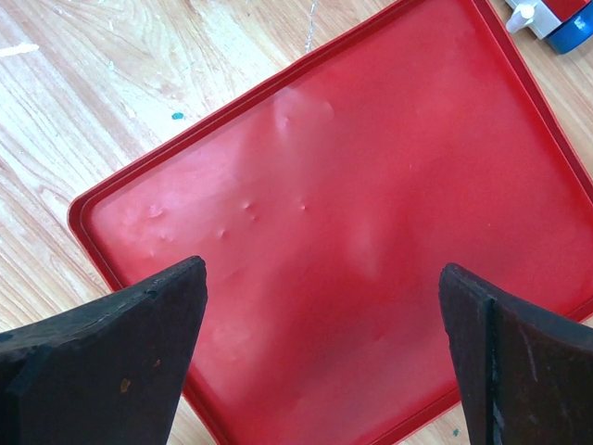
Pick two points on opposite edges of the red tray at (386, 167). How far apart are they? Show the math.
True span: about 20.3 cm
Opposite edges: (261, 85), (456, 401)
Apparent span = sqrt((456 - 261)^2 + (401 - 85)^2) = 371 px
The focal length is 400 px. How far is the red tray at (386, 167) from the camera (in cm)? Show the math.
Depth = focal length * true span / apparent span = 400 * 20.3 / 371 = 21.9 cm
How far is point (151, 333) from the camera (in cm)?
10.5
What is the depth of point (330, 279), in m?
0.217
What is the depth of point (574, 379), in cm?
6.3
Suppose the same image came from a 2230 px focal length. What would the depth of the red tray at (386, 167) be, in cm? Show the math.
Depth = focal length * true span / apparent span = 2230 * 20.3 / 371 = 122.0 cm
